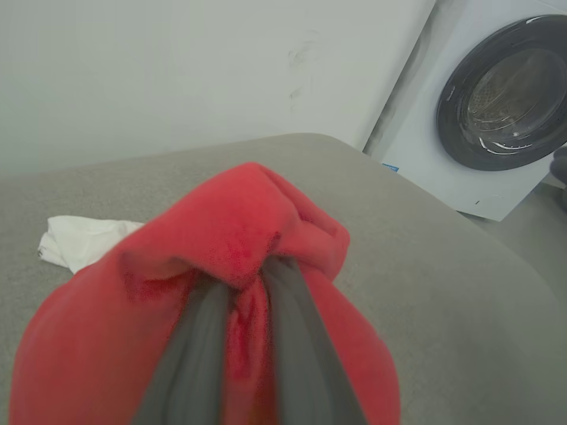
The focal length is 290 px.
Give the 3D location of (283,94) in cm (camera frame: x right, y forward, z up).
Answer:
(-0.2, 70.9, 29.3)

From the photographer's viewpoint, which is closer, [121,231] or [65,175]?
[121,231]

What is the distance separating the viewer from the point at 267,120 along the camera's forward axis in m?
0.728

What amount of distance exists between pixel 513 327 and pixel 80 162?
66.8cm

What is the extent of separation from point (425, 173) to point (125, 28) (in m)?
1.120

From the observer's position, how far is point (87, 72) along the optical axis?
0.409 metres

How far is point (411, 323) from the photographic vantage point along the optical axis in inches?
11.43

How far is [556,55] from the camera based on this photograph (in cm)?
89.7

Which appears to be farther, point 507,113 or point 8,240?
point 507,113

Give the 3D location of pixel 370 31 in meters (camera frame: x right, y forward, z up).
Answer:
(0.236, 0.786, 0.496)

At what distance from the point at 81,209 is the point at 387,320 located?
316 mm

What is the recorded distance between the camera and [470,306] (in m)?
0.339

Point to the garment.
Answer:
(250, 315)

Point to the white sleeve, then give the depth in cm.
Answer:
(75,239), 22.2 cm

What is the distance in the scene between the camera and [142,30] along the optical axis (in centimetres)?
42.7

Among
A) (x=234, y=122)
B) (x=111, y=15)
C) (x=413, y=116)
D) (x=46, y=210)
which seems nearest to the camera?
(x=46, y=210)

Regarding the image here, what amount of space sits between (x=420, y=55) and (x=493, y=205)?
2.391 feet

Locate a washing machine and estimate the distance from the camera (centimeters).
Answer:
(520, 94), 100.5 centimeters

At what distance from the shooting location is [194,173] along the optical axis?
373 millimetres

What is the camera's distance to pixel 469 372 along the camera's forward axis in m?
0.275
